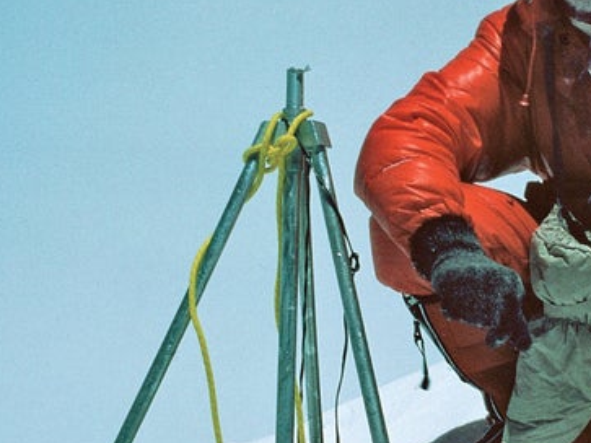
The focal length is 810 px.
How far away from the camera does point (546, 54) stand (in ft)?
4.99

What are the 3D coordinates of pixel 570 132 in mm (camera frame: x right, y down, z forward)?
(535, -173, 1511)

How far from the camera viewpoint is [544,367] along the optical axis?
140 cm

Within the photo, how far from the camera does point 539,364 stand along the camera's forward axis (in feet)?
4.59

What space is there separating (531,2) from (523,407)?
0.78 metres

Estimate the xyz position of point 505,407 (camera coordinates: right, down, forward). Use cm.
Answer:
(42, 37, 158)

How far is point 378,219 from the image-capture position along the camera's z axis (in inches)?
53.7

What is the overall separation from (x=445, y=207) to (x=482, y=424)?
944 mm

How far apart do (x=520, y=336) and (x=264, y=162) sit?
51 centimetres

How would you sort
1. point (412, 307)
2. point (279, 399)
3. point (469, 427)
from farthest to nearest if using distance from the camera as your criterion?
point (469, 427) > point (412, 307) > point (279, 399)

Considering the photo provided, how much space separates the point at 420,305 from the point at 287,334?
0.33 m

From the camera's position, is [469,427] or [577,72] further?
[469,427]

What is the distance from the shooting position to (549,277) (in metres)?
1.33

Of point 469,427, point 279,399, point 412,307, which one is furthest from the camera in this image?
point 469,427

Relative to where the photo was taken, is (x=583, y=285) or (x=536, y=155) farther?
(x=536, y=155)

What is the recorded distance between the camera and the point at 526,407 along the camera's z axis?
142cm

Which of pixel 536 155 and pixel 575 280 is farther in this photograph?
pixel 536 155

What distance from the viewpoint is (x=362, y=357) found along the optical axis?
4.37 ft

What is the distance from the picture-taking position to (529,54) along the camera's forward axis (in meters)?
1.56

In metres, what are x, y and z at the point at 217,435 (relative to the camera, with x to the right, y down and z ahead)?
(-0.13, 0.36, 1.41)

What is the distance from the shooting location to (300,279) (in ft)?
4.73

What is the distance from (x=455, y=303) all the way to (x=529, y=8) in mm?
689

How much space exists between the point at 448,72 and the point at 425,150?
0.84 ft
